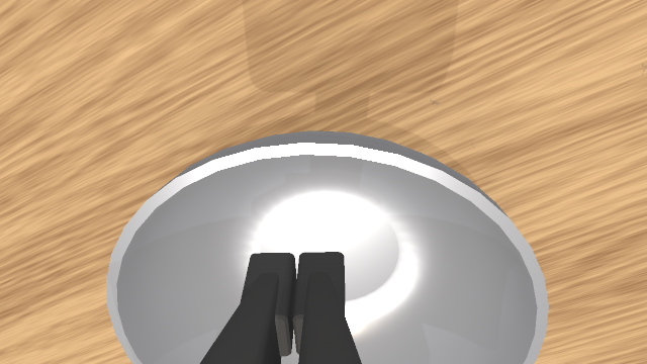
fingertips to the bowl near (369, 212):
7.1 cm
